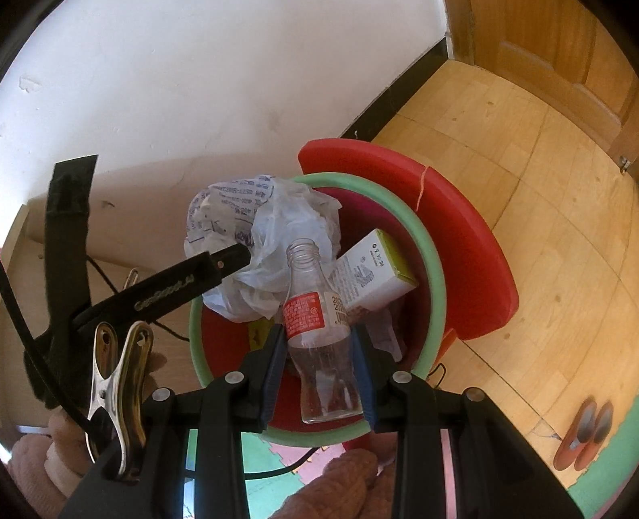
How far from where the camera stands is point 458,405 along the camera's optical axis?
2.54 inches

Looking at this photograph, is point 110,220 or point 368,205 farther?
point 110,220

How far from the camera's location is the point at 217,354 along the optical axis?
0.233 metres

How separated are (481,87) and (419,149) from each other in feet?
1.511

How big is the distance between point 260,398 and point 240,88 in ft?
1.751

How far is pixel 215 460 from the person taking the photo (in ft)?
0.138

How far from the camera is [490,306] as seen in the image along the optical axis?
0.613 ft

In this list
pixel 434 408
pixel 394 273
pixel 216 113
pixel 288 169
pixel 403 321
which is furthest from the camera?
pixel 288 169

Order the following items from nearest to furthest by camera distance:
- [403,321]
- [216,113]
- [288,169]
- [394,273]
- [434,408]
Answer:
[434,408] < [394,273] < [403,321] < [216,113] < [288,169]

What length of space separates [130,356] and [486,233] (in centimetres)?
24.3

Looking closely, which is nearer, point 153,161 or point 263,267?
point 263,267

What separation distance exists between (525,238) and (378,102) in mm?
617

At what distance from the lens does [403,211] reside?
0.209 m

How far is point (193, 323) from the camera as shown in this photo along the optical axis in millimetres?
228

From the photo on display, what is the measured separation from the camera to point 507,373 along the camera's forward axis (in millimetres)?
476

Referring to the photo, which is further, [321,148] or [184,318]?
[184,318]

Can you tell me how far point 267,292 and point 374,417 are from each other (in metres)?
0.185

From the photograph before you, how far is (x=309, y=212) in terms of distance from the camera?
0.722 ft

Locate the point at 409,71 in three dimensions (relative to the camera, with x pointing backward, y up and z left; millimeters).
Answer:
(-660, 683, -323)

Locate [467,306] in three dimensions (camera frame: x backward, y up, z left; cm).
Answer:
(-22.2, -4.8, -15.4)

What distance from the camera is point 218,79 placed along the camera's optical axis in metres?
0.354

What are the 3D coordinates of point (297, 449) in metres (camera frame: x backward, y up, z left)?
(-0.638, -0.624, 0.073)

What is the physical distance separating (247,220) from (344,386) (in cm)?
17.8
